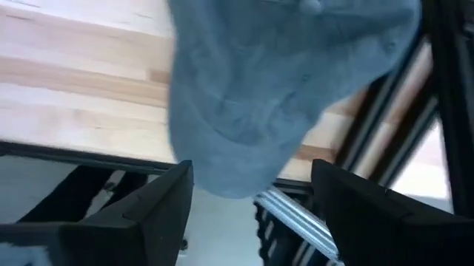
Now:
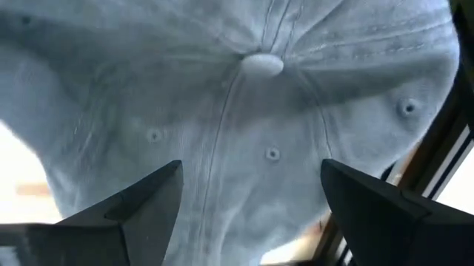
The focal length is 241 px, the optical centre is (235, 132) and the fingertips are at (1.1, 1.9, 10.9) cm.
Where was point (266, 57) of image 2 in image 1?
[314, 0]
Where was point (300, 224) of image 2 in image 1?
[318, 114]
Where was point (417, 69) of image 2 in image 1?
[397, 18]
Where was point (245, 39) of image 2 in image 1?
out of view
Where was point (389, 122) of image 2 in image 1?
[380, 52]
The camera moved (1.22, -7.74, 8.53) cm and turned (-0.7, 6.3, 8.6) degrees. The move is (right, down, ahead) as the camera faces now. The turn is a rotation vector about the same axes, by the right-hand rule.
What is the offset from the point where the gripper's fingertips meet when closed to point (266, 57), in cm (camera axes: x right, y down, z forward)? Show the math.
Match in image 1: (314, 0)
Lens distortion: small
Corrected for the turn = (314, 0) rotated by (0.7, -6.3, -8.6) degrees = (266, -9)
Disparity in y = -9 - 57 = -66 px
Pixels from centre = -9 - 132 = -141 px
Depth = (focal length * move down - pixels from centre * move ahead) / disparity = (241 * (-7.74) - (-141) * 8.53) / (-66) = (-1865.34 - (-1202.73)) / (-66) = -662.61 / (-66) = 10.0 cm
Right of the camera = (x - centre x) * depth / focal length = (266 - 235) * 10.0 / 241 = 1.3 cm
Down from the camera = (y - centre y) * depth / focal length = (57 - 132) * 10.0 / 241 = -3.1 cm
Offset = (right, down, depth) - fingertips = (1.3, -3.1, 10.0) - (1.1, 1.9, 10.9) = (0.2, -5.0, -0.9) cm
Would closing now pinch that exact spot? no
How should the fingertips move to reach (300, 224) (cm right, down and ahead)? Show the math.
Match in image 1: (318, 114)
Lens distortion: small
Corrected for the turn = (318, 114) rotated by (0.7, -6.3, -8.6) degrees = (286, 102)
Disparity in y = 102 - 224 = -122 px
Pixels from centre = 102 - 132 = -30 px
Depth = (focal length * move down - pixels from centre * move ahead) / disparity = (241 * (-7.74) - (-30) * 8.53) / (-122) = (-1865.34 - (-255.9)) / (-122) = -1609.44 / (-122) = 13.2 cm
Right of the camera = (x - centre x) * depth / focal length = (300 - 235) * 13.2 / 241 = 3.6 cm
Down from the camera = (y - centre y) * depth / focal length = (224 - 132) * 13.2 / 241 = 5.0 cm
Offset = (right, down, depth) - fingertips = (3.6, 5.0, 13.2) - (1.1, 1.9, 10.9) = (2.5, 3.1, 2.3) cm
Would closing now pinch that exact spot? no
